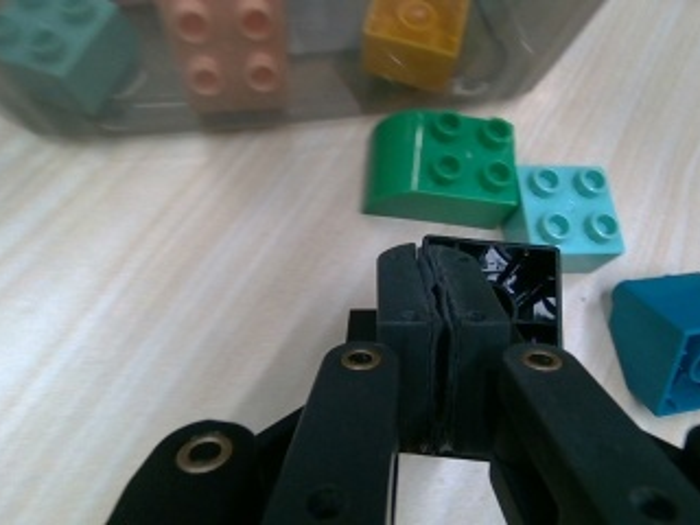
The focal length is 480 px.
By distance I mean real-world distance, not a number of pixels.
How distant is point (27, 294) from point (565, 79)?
0.21m

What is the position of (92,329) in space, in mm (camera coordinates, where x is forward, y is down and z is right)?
(145, 20, -75)

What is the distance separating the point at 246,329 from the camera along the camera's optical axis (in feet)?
0.48

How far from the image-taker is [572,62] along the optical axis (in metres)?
0.20

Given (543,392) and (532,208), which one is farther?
(532,208)

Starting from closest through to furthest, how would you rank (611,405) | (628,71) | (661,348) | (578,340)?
(611,405) → (661,348) → (578,340) → (628,71)

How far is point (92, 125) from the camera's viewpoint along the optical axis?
156 mm

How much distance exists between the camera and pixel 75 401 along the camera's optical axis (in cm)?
13.7

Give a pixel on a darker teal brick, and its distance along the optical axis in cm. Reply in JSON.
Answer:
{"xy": [690, 337], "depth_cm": 13.2}

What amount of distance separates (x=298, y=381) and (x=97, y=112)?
0.10m

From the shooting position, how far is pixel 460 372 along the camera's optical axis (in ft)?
0.27

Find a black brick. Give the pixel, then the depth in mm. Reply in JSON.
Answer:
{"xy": [523, 272], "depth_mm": 119}

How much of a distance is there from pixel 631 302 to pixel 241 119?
140mm

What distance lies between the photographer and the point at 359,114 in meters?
0.17

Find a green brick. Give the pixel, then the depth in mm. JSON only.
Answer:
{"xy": [445, 165], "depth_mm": 150}

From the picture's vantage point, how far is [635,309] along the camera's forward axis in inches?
5.59

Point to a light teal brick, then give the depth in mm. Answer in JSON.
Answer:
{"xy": [563, 217], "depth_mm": 143}

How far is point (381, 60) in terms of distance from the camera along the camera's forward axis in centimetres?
14.5

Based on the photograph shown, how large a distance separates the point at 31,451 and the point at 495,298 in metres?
0.13

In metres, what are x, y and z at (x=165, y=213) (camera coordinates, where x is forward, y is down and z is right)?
(0.159, -0.016, -0.060)

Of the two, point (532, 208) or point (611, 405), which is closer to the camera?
point (611, 405)
